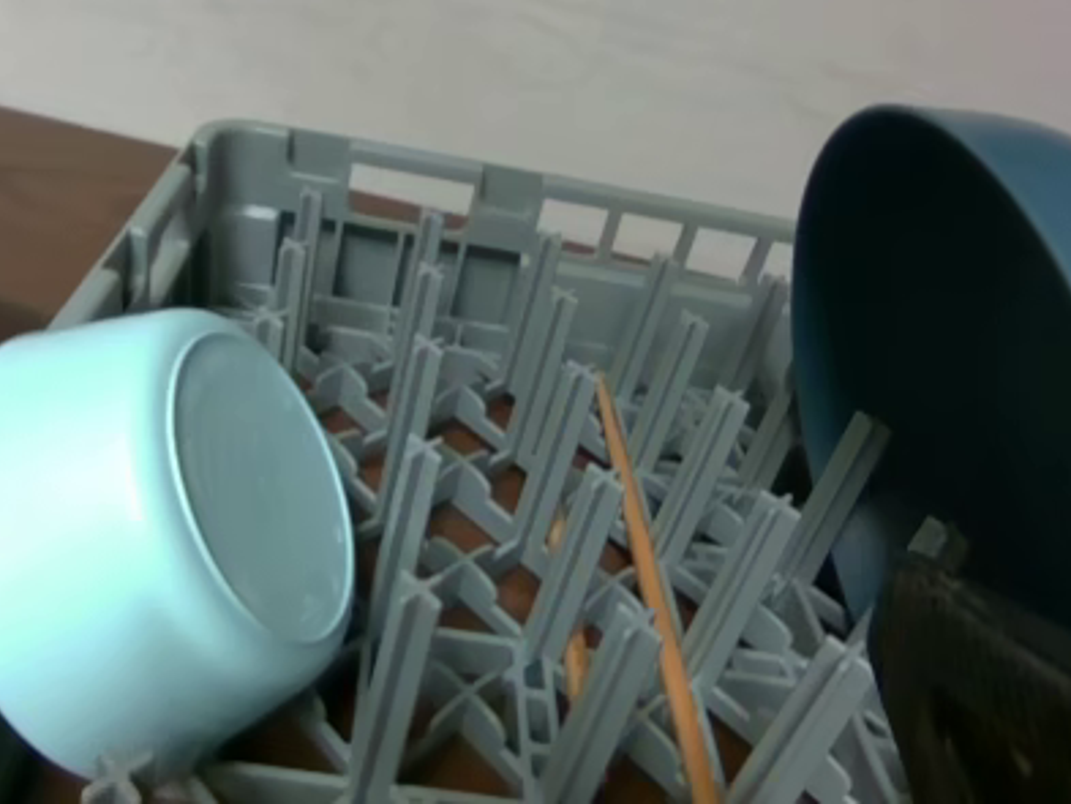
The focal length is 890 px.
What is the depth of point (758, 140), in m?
0.574
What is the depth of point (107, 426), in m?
0.188
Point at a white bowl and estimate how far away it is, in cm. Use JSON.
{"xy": [143, 521], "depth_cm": 18.1}
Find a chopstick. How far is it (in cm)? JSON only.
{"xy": [688, 723], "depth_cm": 26.9}
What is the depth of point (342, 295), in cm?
46.2
